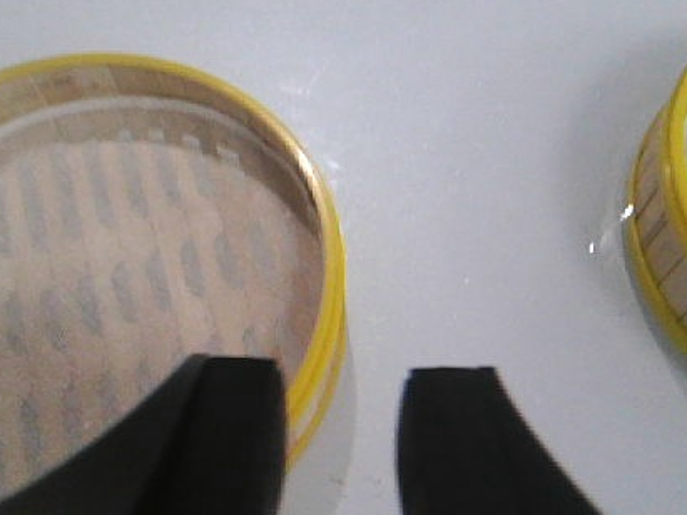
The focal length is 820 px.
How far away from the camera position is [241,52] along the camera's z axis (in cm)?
45.2

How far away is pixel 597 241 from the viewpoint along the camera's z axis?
39.7 centimetres

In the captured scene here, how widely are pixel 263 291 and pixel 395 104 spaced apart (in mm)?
131

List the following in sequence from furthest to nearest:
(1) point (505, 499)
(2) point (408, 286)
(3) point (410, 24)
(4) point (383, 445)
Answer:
1. (3) point (410, 24)
2. (2) point (408, 286)
3. (4) point (383, 445)
4. (1) point (505, 499)

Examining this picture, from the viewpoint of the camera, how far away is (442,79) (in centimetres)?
44.0

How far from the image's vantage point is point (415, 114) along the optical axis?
0.43 metres

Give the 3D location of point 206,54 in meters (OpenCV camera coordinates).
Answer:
(-0.076, -0.113, 0.452)

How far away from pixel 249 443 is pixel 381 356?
0.29m

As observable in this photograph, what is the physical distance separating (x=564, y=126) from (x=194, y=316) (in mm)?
213

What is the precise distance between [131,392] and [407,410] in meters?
0.28

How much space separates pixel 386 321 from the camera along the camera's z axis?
0.39 m

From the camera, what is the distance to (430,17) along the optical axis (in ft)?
1.50

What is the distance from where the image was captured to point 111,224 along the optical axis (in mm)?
397

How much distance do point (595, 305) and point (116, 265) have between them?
22.6cm

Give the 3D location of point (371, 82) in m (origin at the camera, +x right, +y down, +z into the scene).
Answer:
(0.015, -0.095, 0.441)

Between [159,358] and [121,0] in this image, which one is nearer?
[159,358]

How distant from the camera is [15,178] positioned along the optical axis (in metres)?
0.40

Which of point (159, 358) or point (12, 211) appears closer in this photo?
point (159, 358)

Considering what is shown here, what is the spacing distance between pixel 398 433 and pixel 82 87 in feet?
1.13

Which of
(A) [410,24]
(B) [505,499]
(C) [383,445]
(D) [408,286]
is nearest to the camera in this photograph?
(B) [505,499]

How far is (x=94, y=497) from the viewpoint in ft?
0.26

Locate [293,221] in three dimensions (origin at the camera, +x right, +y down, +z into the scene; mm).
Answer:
(-23, -17, 379)
